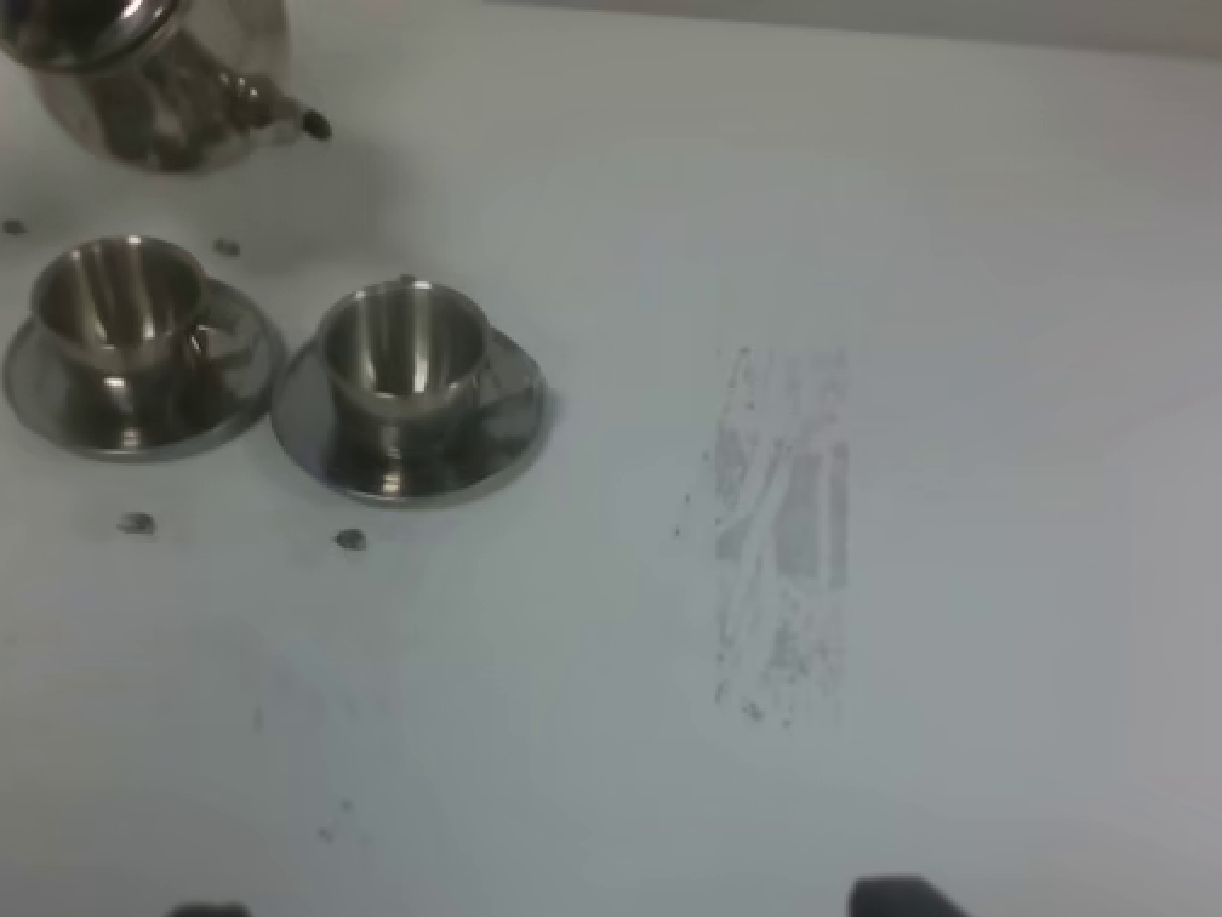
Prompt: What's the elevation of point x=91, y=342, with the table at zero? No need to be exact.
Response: about 1 inch

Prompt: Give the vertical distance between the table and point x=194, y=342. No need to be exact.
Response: about 1 inch

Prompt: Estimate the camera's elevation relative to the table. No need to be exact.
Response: about 14 inches

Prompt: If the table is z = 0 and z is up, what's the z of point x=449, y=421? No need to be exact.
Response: about 1 inch

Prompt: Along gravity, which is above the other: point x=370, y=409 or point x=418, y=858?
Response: point x=370, y=409

